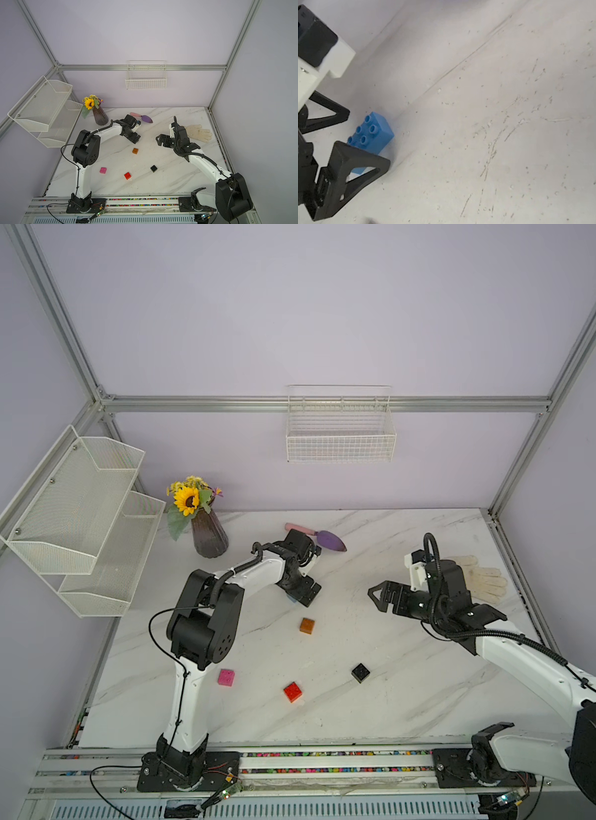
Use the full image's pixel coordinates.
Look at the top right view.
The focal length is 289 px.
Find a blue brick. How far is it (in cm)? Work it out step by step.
Position in the image: (372, 130)
Edge pixels: (359, 125), (385, 146)
Size in pixels = √((385 - 359)² + (146 - 125)²) = 33 px
Real size ≈ 3.7 cm
Depth = focal length · real size / size in pixels = 289 · 3.7 / 33 = 32.4 cm
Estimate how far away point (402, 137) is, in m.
0.32
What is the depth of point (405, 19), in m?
0.36
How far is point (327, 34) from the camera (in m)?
0.22
